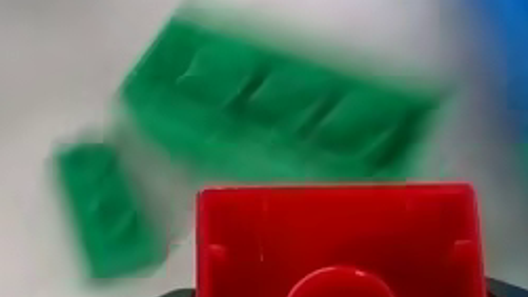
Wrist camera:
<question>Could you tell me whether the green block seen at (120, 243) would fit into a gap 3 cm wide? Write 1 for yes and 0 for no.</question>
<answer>1</answer>
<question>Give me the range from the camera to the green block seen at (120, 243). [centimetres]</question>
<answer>18.8 cm</answer>
